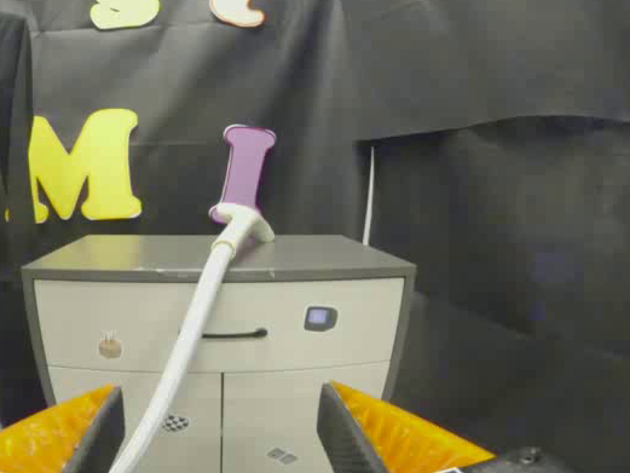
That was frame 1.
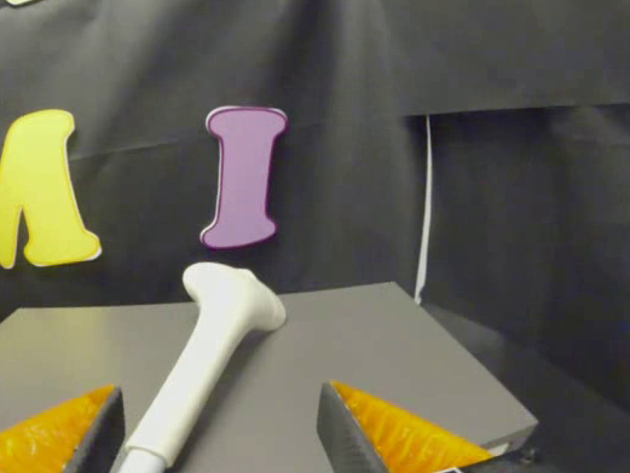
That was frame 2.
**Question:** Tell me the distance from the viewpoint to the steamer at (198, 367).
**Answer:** 9.7 inches

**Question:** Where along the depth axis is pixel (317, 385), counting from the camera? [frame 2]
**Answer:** 11.3 inches

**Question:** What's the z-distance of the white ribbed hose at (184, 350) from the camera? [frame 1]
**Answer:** 14.4 inches

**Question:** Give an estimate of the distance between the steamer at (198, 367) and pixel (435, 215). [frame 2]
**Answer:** 22.6 inches

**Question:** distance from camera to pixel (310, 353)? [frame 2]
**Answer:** 13.4 inches

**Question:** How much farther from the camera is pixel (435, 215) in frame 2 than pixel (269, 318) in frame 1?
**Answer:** 10.3 inches

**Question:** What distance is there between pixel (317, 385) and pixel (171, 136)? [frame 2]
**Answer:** 20.2 inches

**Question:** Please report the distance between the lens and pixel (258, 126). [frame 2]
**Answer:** 25.4 inches

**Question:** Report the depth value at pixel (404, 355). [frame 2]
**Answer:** 12.9 inches

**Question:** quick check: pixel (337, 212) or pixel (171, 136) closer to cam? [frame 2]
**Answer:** pixel (171, 136)

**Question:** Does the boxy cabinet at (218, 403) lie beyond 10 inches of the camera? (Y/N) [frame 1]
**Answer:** Y

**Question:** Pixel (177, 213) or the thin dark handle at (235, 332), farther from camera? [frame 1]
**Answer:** pixel (177, 213)

